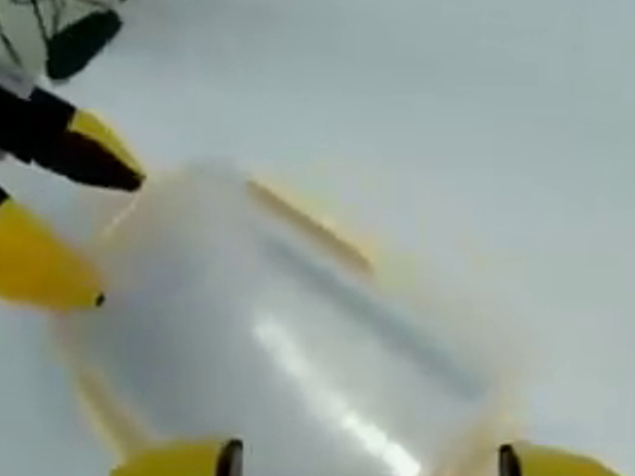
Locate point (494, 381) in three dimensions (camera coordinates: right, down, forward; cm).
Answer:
(7.5, 6.2, 20.3)

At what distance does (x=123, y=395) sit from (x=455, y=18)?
33.1 centimetres

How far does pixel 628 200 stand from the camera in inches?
8.90

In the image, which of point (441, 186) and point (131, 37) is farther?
point (131, 37)

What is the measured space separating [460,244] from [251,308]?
0.360ft

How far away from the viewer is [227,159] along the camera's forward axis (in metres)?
0.320

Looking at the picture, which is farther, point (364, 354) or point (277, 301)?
point (277, 301)

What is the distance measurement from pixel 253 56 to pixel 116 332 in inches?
9.07

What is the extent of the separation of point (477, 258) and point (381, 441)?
9.7 cm

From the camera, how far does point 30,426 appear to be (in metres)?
0.256

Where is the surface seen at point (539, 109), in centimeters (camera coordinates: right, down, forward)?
(13.0, -7.6, 27.4)

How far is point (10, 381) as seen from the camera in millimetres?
277

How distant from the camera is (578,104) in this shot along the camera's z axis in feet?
0.876

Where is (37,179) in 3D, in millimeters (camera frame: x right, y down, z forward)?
(-237, -47, 382)

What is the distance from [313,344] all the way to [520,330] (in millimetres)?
95

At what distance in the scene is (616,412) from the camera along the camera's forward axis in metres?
0.178

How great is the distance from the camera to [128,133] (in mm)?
371

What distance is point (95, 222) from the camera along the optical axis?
1.073 feet

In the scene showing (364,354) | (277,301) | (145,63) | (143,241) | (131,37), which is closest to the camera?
(364,354)

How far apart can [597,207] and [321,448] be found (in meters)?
0.177

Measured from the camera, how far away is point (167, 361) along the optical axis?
0.834ft

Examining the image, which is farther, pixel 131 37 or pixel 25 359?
pixel 131 37

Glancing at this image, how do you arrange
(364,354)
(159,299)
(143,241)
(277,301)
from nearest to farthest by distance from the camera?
(364,354), (277,301), (159,299), (143,241)
